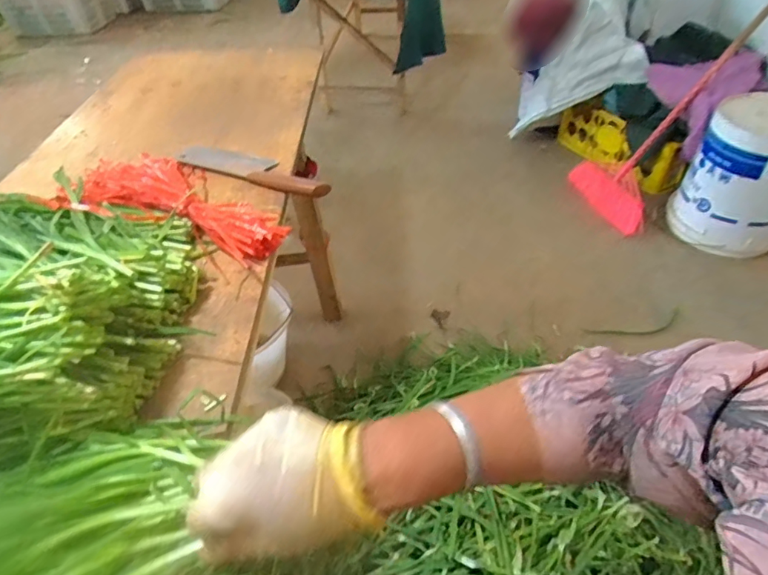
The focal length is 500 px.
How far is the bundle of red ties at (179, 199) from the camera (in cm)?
67.0
